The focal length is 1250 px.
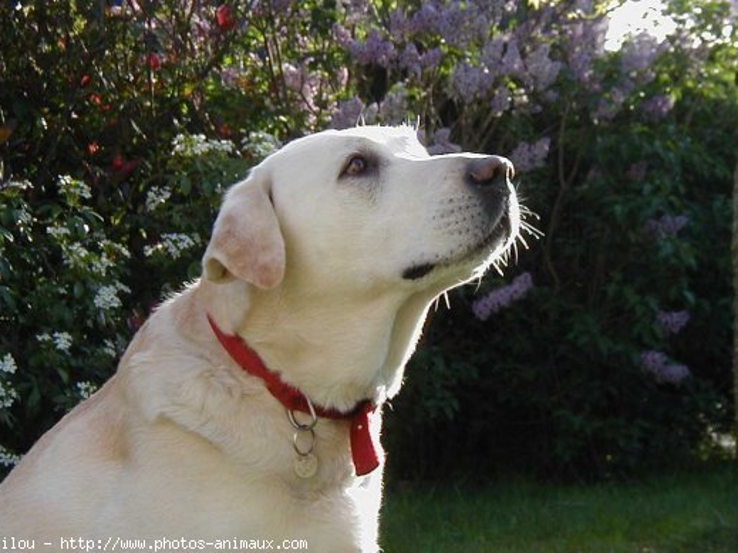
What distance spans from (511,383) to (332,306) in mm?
4264

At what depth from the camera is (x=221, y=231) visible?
2.99m

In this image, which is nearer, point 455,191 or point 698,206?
point 455,191

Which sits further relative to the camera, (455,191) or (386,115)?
(386,115)

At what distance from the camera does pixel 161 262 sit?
5213mm

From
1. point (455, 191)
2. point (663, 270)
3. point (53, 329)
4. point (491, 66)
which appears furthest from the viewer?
point (663, 270)

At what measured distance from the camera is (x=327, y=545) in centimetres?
292

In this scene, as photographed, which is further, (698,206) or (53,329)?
(698,206)

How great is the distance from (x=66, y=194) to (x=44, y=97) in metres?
0.93

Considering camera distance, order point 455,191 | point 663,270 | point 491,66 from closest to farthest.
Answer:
point 455,191
point 491,66
point 663,270

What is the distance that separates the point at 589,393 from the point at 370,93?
6.92ft

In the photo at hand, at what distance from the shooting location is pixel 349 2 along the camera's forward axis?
6007mm

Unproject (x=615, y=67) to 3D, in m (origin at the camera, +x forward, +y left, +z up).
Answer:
(6.76, -1.33, 1.13)

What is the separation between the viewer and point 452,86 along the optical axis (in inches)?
236

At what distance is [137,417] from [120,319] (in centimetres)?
224

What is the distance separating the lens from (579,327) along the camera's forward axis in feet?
22.4

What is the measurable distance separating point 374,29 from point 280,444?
11.2 feet

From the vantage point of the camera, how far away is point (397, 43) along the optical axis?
6.01 m

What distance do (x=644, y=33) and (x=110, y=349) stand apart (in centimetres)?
352

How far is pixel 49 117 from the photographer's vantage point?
234 inches

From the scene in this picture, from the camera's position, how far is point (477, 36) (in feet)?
19.6

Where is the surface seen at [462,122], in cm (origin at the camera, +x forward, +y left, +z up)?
(637, -48, 78)

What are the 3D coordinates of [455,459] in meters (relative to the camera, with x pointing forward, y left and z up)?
(7.43, -0.51, -1.09)
